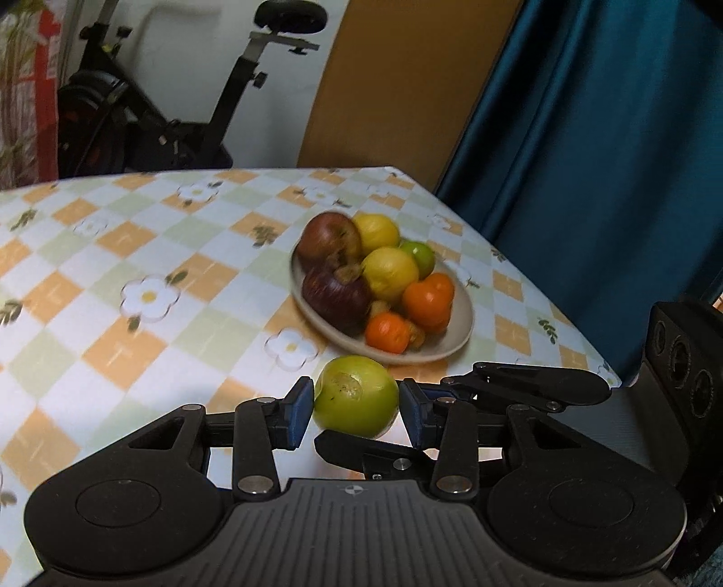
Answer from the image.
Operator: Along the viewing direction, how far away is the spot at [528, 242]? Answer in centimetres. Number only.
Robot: 54.8
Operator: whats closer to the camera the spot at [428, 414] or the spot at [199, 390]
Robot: spot at [428, 414]
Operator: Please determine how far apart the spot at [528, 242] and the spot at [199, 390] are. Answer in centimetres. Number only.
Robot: 56.4
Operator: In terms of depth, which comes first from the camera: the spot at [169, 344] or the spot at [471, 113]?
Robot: spot at [169, 344]
